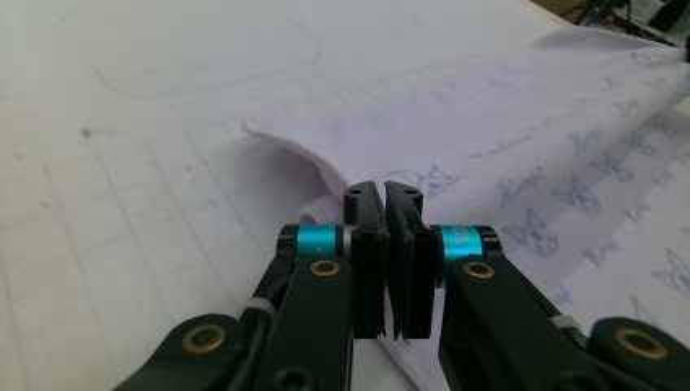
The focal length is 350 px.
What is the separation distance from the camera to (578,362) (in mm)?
50

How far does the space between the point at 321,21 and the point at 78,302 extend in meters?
0.262

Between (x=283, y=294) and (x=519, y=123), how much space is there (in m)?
0.217

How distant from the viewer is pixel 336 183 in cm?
15.9

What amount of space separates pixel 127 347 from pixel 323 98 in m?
0.167

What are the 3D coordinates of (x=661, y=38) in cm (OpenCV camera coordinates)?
(223.7, -111.3, 248.8)

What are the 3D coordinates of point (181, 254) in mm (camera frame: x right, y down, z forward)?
(-64, 23, 138)

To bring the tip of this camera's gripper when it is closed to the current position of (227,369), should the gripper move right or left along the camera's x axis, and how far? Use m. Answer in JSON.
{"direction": "left", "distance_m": 0.027}

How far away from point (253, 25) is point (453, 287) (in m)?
0.263

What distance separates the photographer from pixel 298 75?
235mm

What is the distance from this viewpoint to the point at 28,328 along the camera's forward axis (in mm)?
112

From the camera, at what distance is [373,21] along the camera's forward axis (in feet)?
1.035

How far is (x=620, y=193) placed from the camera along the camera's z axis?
0.226 metres

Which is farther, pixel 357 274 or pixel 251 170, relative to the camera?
pixel 251 170

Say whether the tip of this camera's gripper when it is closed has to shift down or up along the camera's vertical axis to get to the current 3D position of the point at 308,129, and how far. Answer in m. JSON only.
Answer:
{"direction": "up", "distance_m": 0.042}

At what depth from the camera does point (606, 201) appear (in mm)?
217

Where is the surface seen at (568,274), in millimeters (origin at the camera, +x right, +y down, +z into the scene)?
(109, 39, 172)

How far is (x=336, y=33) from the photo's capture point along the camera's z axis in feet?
0.941

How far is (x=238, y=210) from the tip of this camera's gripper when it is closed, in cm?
7.1

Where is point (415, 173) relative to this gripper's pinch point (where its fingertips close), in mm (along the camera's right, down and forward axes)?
(27, -19, 70)

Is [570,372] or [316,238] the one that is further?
[316,238]

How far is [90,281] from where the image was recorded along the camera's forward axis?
12.4 cm

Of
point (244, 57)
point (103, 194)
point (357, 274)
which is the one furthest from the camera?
point (244, 57)

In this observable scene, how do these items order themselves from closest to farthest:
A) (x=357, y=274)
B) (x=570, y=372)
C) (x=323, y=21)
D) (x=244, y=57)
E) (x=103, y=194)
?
(x=570, y=372)
(x=357, y=274)
(x=103, y=194)
(x=244, y=57)
(x=323, y=21)

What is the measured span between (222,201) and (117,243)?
0.140 ft

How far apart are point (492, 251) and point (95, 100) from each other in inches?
7.97

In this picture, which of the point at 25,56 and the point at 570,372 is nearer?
the point at 570,372
